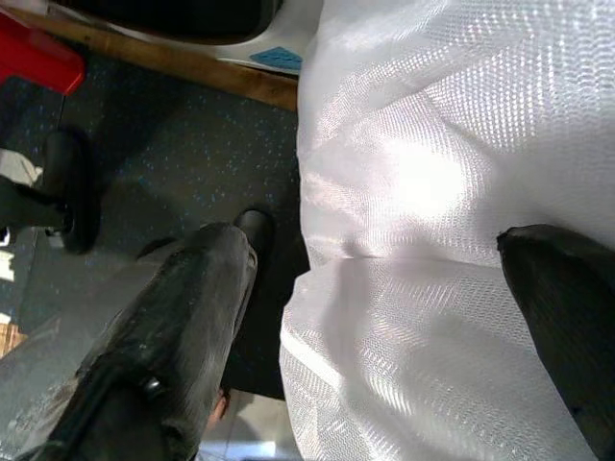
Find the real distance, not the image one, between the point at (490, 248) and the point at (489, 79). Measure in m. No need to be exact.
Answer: 0.05 m
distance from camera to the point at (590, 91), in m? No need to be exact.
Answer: 0.07 m
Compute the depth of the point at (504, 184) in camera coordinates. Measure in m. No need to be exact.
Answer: 0.10 m
